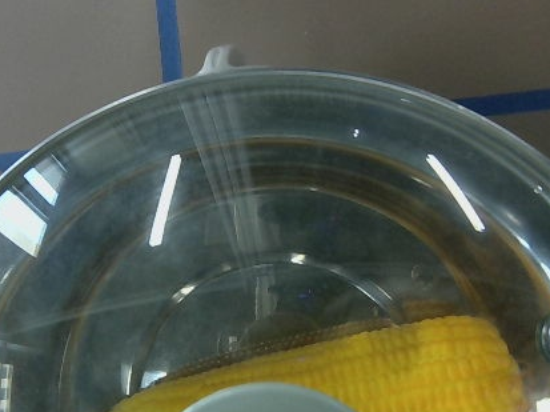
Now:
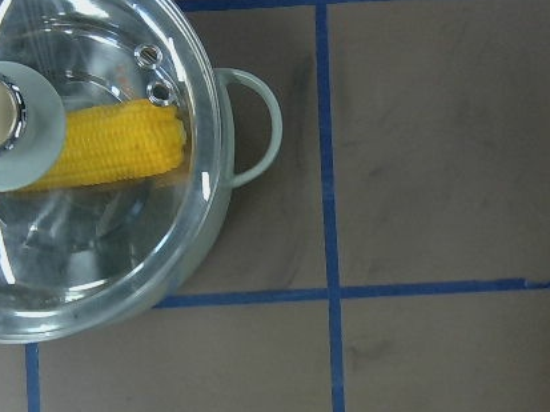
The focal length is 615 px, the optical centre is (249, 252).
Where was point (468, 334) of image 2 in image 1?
out of view
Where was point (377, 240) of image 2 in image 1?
out of view
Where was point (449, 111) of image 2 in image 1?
out of view
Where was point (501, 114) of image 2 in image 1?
out of view
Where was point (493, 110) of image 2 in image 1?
out of view
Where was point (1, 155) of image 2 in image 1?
out of view
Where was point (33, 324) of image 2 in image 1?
out of view
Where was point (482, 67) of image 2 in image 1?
out of view
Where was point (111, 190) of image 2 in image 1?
out of view
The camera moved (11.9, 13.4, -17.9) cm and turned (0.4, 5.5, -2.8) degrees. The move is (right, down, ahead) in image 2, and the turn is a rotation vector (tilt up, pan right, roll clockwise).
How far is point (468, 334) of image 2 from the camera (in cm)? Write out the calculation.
Match in image 1: out of view, so can't triangulate
Depth: about 49.1 cm
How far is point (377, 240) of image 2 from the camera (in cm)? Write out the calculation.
Match in image 1: out of view, so can't triangulate
Depth: about 49.1 cm
